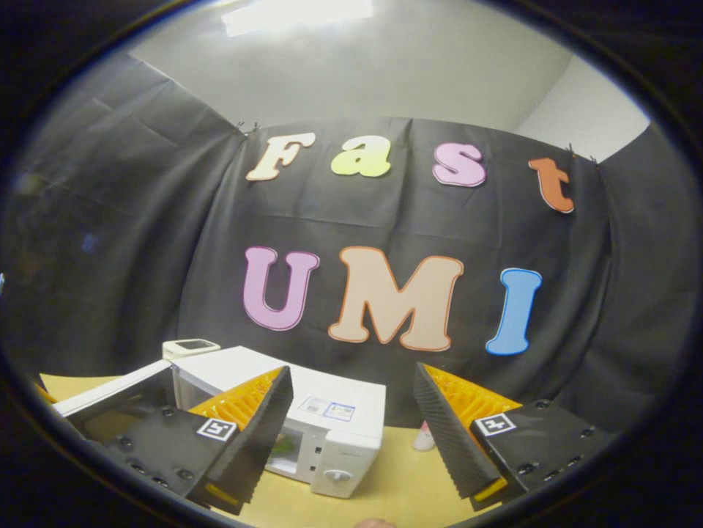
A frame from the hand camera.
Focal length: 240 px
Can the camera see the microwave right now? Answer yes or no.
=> Yes.
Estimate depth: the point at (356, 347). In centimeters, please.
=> 65.1 cm.
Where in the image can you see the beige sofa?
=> I don't see any beige sofa in this image.
